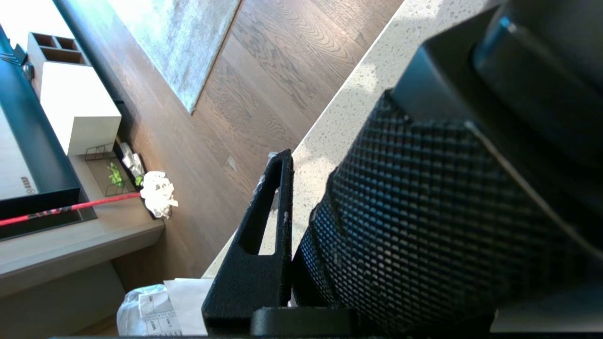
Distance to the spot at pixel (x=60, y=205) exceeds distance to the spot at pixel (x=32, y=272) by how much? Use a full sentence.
The difference in camera distance, the spot at pixel (x=60, y=205) minus the spot at pixel (x=32, y=272), is 0.47 m.
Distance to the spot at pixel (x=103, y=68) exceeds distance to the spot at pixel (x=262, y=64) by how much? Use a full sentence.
The difference in camera distance, the spot at pixel (x=103, y=68) minus the spot at pixel (x=262, y=64), is 1.08 m.
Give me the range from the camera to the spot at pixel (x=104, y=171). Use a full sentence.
From where the picture was taken, the spot at pixel (x=104, y=171) is about 2.45 m away.
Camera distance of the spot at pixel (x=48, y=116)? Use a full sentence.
The spot at pixel (x=48, y=116) appears at a camera distance of 2.41 m.
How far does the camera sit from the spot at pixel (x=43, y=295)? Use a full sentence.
From the lens, the spot at pixel (x=43, y=295) is about 2.48 m away.
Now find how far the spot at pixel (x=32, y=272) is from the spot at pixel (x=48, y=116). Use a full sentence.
A string stretched from the spot at pixel (x=48, y=116) to the spot at pixel (x=32, y=272) would measure 1.31 m.
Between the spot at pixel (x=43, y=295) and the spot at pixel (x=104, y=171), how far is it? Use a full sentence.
The distance of the spot at pixel (x=104, y=171) from the spot at pixel (x=43, y=295) is about 1.16 m.
